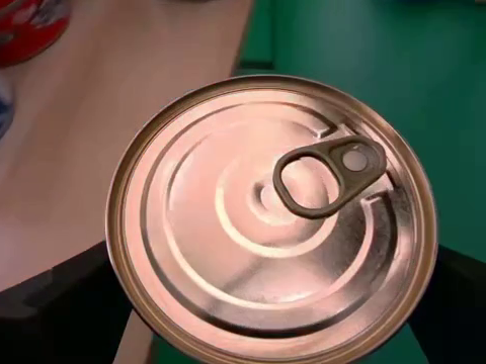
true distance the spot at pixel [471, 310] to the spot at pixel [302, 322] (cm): 4
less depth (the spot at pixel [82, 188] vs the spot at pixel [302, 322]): spot at pixel [302, 322]
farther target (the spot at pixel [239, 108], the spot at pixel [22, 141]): spot at pixel [22, 141]
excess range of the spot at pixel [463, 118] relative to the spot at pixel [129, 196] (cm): 25
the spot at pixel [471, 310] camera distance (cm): 7
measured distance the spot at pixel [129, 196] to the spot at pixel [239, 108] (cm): 4
